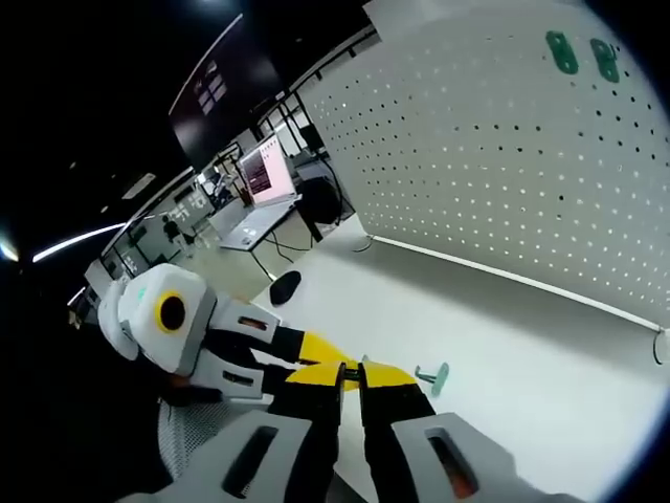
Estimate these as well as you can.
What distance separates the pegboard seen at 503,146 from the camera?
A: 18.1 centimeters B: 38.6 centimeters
A
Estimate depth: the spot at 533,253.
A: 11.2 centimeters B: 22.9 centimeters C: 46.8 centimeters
B
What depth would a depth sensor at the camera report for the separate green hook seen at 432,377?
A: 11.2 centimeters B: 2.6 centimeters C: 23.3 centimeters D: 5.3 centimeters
C
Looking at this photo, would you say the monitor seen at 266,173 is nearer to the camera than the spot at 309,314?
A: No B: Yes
A
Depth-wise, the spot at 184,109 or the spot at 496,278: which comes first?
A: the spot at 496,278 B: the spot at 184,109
A
